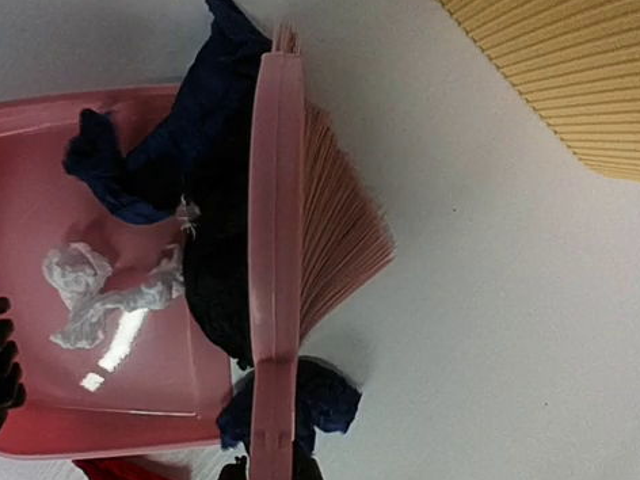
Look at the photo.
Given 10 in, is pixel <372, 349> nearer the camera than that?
yes

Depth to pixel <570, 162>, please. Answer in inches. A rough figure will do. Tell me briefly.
Approximately 8 in.

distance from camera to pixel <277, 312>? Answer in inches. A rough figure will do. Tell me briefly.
Estimated at 4 in.

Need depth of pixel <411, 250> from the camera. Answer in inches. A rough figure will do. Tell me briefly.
Roughly 8 in from the viewpoint.

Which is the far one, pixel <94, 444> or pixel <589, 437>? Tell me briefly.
That's pixel <589, 437>.

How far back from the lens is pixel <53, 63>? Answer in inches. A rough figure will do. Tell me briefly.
It's 6 in away.

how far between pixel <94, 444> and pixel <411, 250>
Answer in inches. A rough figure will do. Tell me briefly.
That's roughly 6 in.

